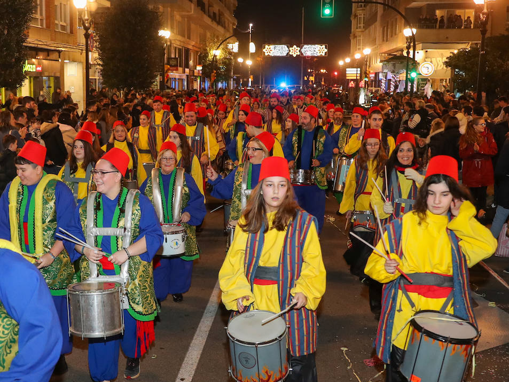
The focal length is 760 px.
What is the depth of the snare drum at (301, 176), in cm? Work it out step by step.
Opposite edges: (290, 177), (314, 177)
True span ≈ 34.6 cm
Span in the image = 314 - 290 = 24 px
Depth = focal length · true span / span in the image = 760 · 34.6 / 24 = 1095.7 cm
